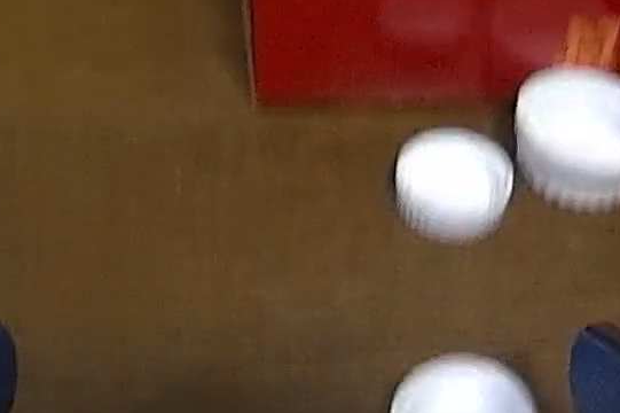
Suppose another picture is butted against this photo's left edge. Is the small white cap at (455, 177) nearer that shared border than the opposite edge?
No
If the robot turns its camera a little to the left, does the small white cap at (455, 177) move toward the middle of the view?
No
